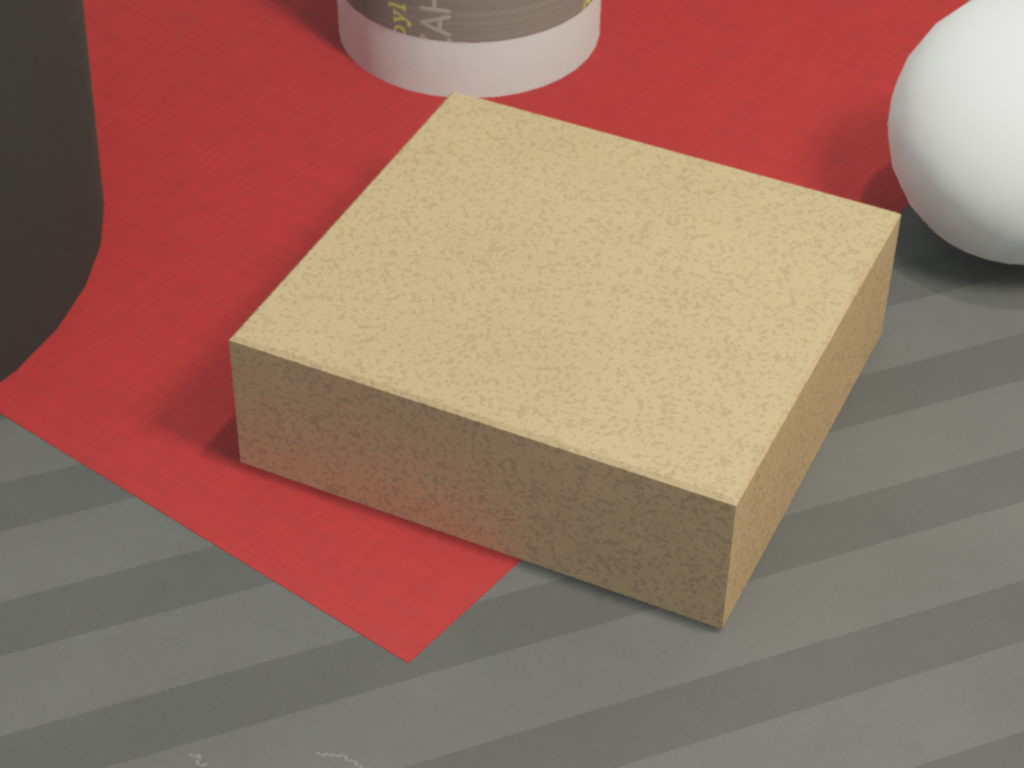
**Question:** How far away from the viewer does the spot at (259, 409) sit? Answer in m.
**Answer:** 0.392

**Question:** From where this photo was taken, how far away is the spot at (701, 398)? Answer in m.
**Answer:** 0.373

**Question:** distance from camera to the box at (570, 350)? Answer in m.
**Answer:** 0.382

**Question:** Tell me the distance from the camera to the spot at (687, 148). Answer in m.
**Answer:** 0.485

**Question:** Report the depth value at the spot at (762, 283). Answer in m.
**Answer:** 0.397

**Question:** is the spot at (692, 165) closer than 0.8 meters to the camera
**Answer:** Yes

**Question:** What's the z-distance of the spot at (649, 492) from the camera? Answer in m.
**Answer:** 0.361

